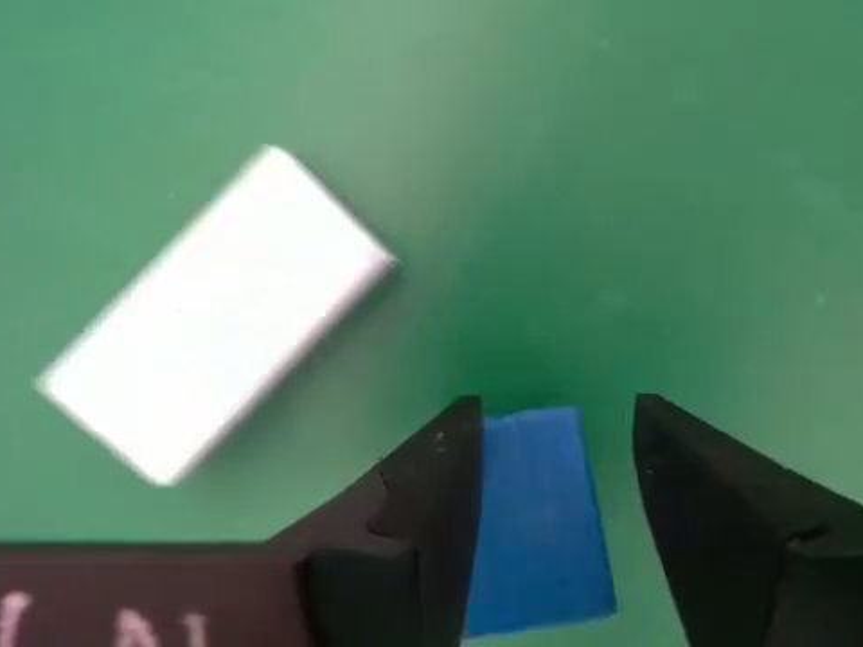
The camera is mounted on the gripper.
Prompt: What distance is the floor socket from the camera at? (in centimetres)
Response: floor socket not found

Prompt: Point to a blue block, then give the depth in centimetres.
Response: x=542, y=518, 10.0 cm

